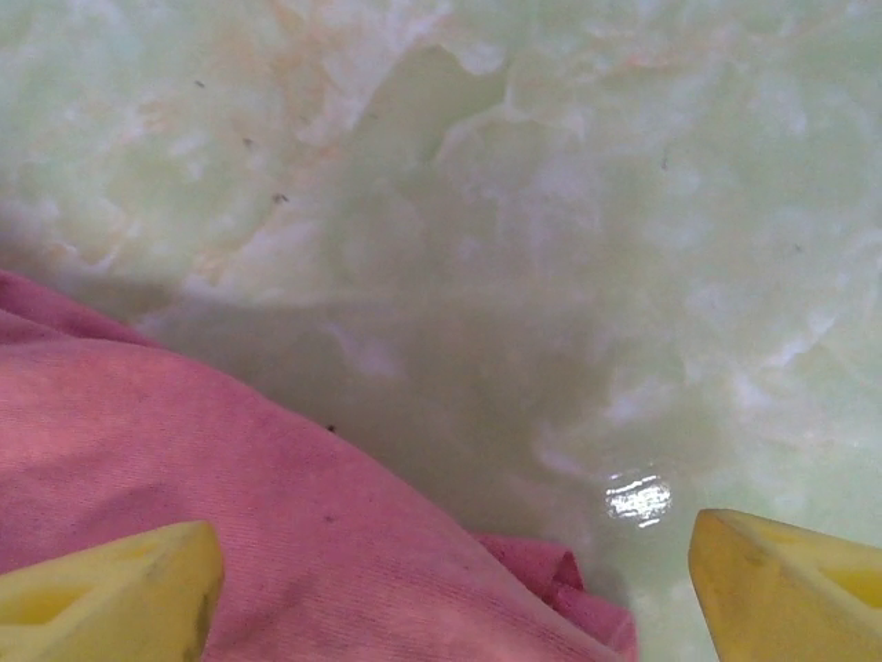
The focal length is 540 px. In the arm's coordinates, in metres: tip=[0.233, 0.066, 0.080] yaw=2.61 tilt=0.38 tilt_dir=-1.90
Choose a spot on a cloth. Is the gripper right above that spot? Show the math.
Cloth: pixel (127, 437)
Where the gripper would land: (472, 438)
Offset right in the picture: about -0.095 m
Offset up in the picture: about 0.007 m
Picture right, in the arm's axes = (cos(yaw), sin(yaw)) = (cos(2.61), sin(2.61)) = (-0.862, 0.507)
Picture up, in the arm's axes = (-sin(yaw), cos(yaw)) = (-0.507, -0.862)
Move = offset right * picture right + offset up * picture up = -0.095 * (-0.862, 0.507) + 0.007 * (-0.507, -0.862) = (0.078, -0.054) m
New position = tip + move = (0.233, 0.066) + (0.078, -0.054) = (0.311, 0.012) m
Distance to move = sqrt(0.078^2 + (-0.054)^2) = 0.095 m
Lined up (within 0.02 m)? 0.095 >= 0.02, so no
